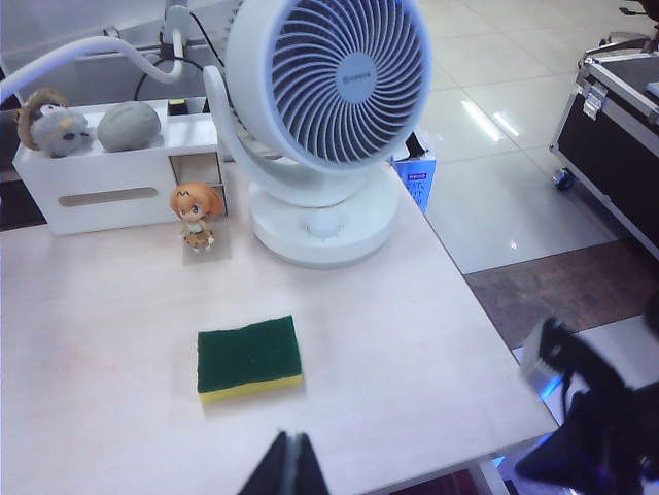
The spot at (454, 62) is how far from the camera, in millimetres? approx. 2767 mm
Can you see whether the spot at (67, 271) or the spot at (392, 369) is farther from the camera? the spot at (67, 271)
distance camera the spot at (230, 408)
(in millimetres) approx. 473 mm
What's the camera depth reading for the spot at (302, 109), in millimetres? approx. 449 mm
Could you estimate how far the spot at (60, 118) is from the camera, in millimetres? approx. 537 mm
How far is the spot at (60, 118) to the spot at (392, 369), in millimetres? approx. 471 mm
Report the depth value at the spot at (42, 326). (in millimetres) approx. 535 mm
